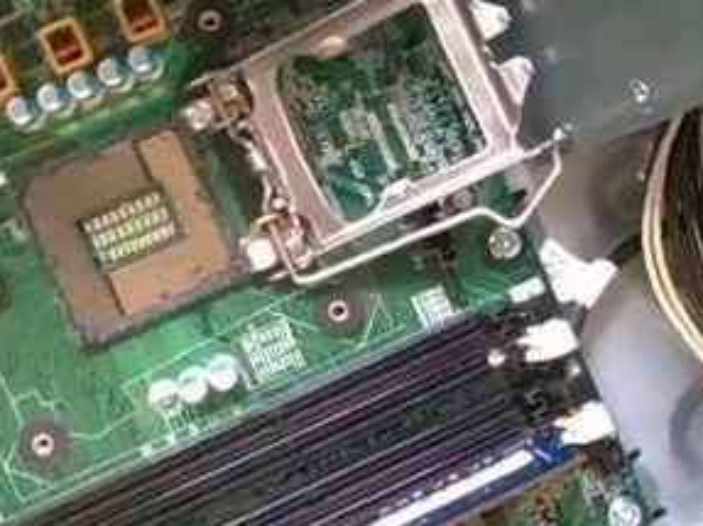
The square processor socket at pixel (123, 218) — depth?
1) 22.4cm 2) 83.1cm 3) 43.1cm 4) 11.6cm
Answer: 1
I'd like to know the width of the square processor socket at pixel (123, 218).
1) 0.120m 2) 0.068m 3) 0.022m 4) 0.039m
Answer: 4
